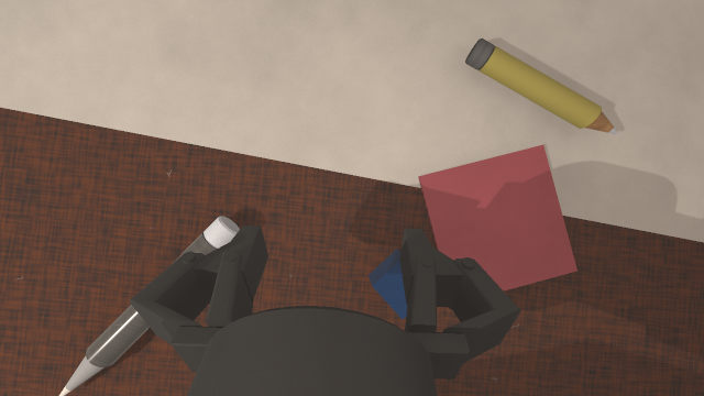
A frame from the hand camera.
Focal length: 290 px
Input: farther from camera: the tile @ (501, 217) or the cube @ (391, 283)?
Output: The tile.
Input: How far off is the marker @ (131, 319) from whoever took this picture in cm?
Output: ~15.6 centimeters.
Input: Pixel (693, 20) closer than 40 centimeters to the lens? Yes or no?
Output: Yes.
